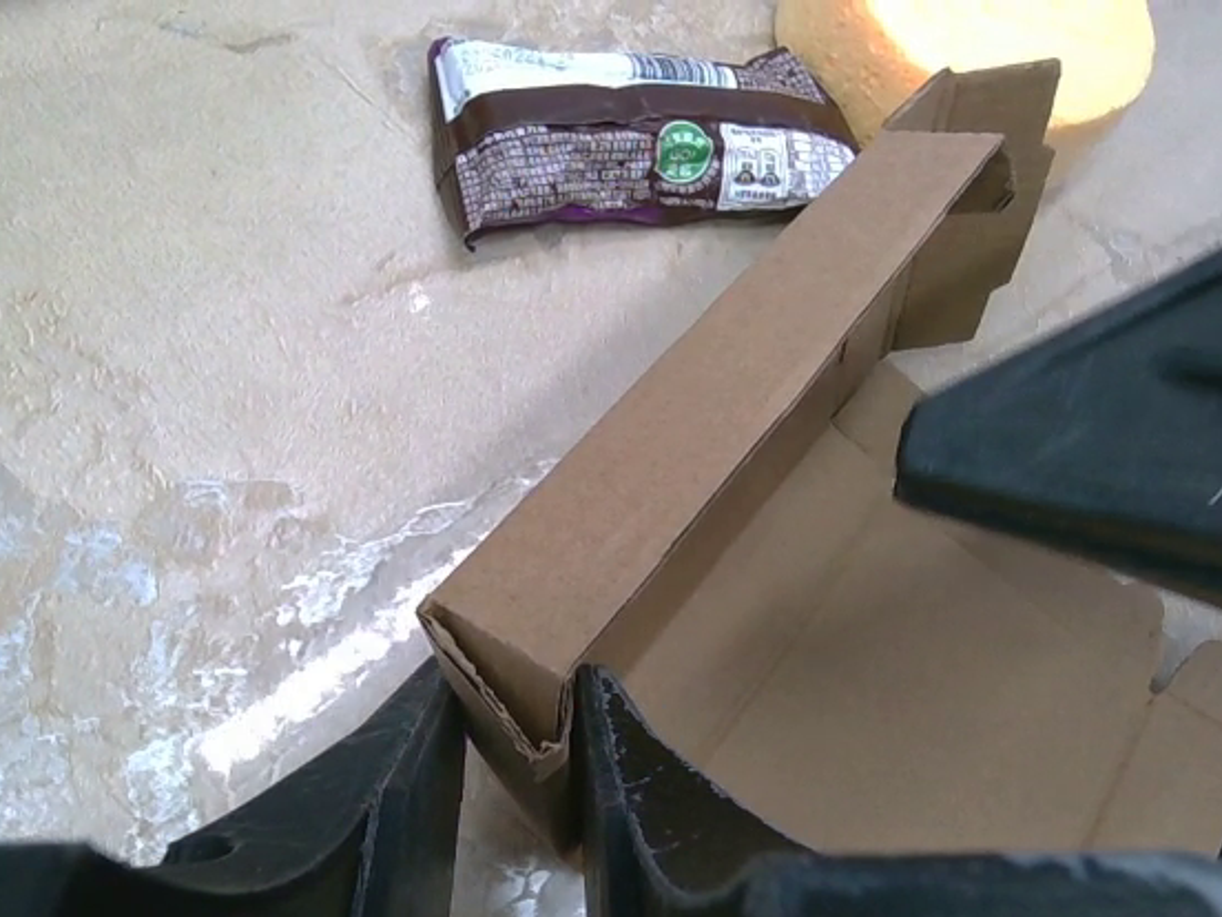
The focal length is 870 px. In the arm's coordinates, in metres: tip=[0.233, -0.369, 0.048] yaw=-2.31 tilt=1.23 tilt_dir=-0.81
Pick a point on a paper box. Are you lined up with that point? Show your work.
Paper box: at (897, 681)
Spot straight below the gripper: (522, 681)
Offset right in the image ~ 0.095 m
Offset up in the image ~ 0.012 m
Image right, in the arm's axes = (cos(yaw), sin(yaw)) = (cos(-2.31), sin(-2.31)) = (-0.674, -0.739)
Image up, in the arm's axes = (-sin(yaw), cos(yaw)) = (0.739, -0.674)
Move = offset right * image right + offset up * image up = 0.095 * (-0.674, -0.739) + 0.012 * (0.739, -0.674) = (-0.055, -0.078) m
Target = tip + move = (0.233, -0.369) + (-0.055, -0.078) = (0.178, -0.447) m
Distance to move = sqrt((-0.055)**2 + (-0.078)**2) = 0.095 m
Lined up (within 0.02 m)? 0.095 >= 0.02, so no
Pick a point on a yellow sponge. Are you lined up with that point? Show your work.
Yellow sponge: at (873, 49)
Spot straight below the gripper: (522, 681)
Offset right in the image ~ 0.092 m
Offset up in the image ~ 0.178 m
Image right, in the arm's axes = (cos(yaw), sin(yaw)) = (cos(-2.31), sin(-2.31)) = (-0.674, -0.739)
Image up, in the arm's axes = (-sin(yaw), cos(yaw)) = (0.739, -0.674)
Move = offset right * image right + offset up * image up = 0.092 * (-0.674, -0.739) + 0.178 * (0.739, -0.674) = (0.070, -0.188) m
Target = tip + move = (0.233, -0.369) + (0.070, -0.188) = (0.303, -0.557) m
Distance to move = sqrt(0.070**2 + (-0.188)**2) = 0.201 m
Lined up (within 0.02 m)? 0.201 >= 0.02, so no
